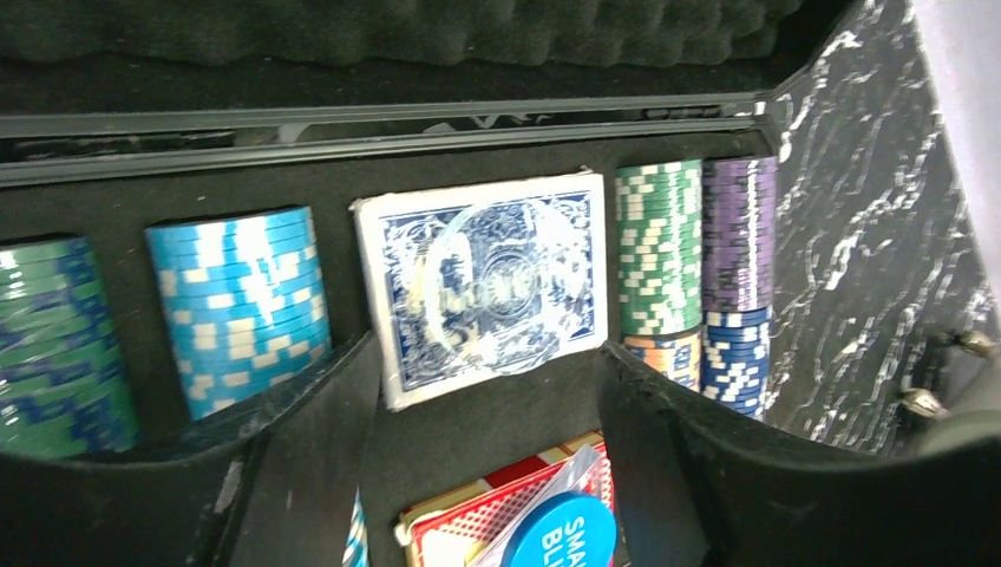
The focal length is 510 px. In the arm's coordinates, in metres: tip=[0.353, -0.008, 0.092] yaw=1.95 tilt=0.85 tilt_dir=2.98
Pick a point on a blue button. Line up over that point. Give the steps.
Blue button: at (564, 536)
Where the gripper would land: (455, 334)
Gap right in the image ≈ 0.034 m
Gap up in the image ≈ -0.076 m
Image right, in the arm's axes = (cos(yaw), sin(yaw)) = (cos(1.95), sin(1.95)) = (-0.370, 0.929)
Image up, in the arm's axes = (-sin(yaw), cos(yaw)) = (-0.929, -0.370)
Move = gap right × image right + gap up × image up = 0.034 × (-0.370, 0.929) + (-0.076) × (-0.929, -0.370) = (0.058, 0.060) m
New position = tip + move = (0.353, -0.008) + (0.058, 0.060) = (0.411, 0.052) m
Distance to move = √(0.058² + 0.060²) = 0.083 m
Lined up before the move (within 0.02 m)? 0.083 ≥ 0.02, so no
